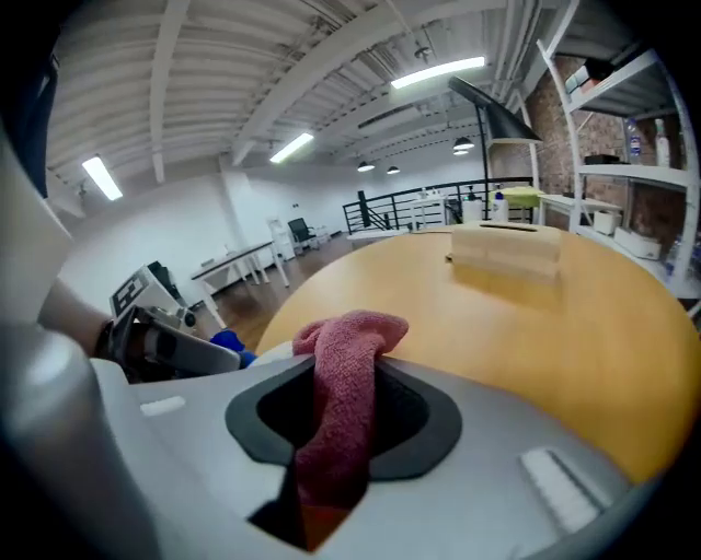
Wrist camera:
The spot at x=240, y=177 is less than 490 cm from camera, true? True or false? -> true
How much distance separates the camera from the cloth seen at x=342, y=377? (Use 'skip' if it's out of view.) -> approximately 8 cm
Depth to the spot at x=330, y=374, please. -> approximately 8 cm
